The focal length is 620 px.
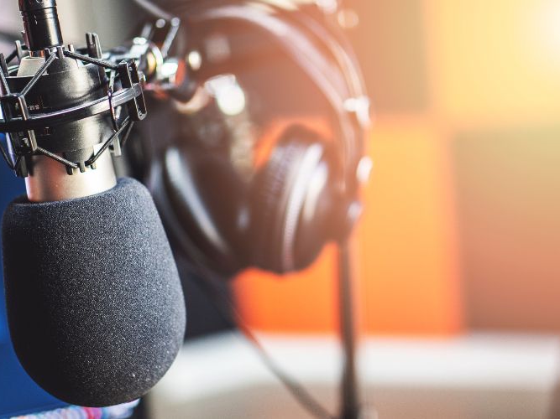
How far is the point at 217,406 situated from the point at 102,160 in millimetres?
744

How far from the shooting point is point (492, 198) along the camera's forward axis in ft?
3.70

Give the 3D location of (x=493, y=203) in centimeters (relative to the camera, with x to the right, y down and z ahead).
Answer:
(38, -1, 113)

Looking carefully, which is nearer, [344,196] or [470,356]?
[344,196]

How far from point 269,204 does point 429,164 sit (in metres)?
0.61

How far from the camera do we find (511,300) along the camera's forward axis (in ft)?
3.74

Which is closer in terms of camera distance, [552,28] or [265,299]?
[552,28]

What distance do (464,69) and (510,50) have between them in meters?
0.08

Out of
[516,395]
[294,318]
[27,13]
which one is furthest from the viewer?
[294,318]

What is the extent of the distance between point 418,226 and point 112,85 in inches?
36.8

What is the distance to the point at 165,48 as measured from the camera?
469mm

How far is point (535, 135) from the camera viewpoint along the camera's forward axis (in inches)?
42.5

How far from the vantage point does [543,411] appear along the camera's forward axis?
868mm

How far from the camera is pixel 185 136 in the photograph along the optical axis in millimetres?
703

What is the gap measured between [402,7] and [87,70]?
0.86 metres

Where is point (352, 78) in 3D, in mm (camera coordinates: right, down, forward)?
(69, -126, 600)

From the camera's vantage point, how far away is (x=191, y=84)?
507 mm

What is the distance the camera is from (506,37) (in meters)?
1.06

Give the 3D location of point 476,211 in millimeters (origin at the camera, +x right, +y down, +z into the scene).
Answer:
(359, 4, 1146)

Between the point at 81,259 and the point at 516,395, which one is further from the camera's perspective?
the point at 516,395

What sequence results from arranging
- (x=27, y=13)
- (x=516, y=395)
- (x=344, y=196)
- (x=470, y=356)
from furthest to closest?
(x=470, y=356) → (x=516, y=395) → (x=344, y=196) → (x=27, y=13)

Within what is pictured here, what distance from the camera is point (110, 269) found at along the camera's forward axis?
35 centimetres

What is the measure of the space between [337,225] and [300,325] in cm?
70
